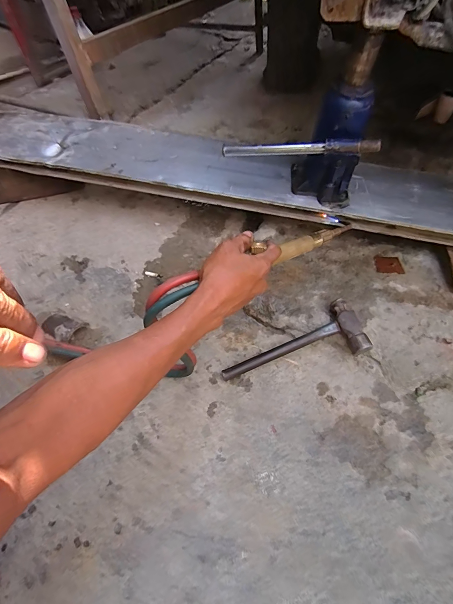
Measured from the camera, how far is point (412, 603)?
39.7cm

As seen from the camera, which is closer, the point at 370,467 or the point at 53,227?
the point at 370,467

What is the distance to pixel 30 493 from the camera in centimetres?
25.3

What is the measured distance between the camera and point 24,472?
25.3 cm

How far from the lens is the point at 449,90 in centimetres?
107.3

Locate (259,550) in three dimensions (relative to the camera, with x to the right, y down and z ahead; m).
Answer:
(0.046, 0.343, 0.431)

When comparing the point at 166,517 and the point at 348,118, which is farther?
the point at 348,118

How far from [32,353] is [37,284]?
2.039ft

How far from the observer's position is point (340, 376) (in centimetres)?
57.4

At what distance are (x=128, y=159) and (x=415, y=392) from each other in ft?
2.521

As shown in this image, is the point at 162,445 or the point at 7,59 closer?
the point at 162,445

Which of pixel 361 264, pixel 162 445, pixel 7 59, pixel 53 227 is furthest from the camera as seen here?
pixel 7 59

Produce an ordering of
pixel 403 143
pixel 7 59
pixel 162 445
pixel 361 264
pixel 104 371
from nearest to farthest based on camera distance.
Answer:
pixel 104 371 < pixel 162 445 < pixel 361 264 < pixel 403 143 < pixel 7 59

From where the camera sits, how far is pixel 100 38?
853mm

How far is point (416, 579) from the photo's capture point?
0.409 m

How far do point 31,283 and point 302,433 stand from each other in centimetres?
65.7

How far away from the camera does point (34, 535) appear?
44.3 centimetres

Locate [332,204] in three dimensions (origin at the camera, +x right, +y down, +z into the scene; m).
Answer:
(0.229, -0.211, 0.672)

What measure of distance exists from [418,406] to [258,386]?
0.904 feet

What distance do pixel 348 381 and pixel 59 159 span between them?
0.791 metres

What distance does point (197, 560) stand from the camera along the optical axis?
0.425 metres

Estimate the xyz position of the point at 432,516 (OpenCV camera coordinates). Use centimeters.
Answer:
(29.7, 31.0, 45.0)

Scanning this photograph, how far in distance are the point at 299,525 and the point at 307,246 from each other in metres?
0.420
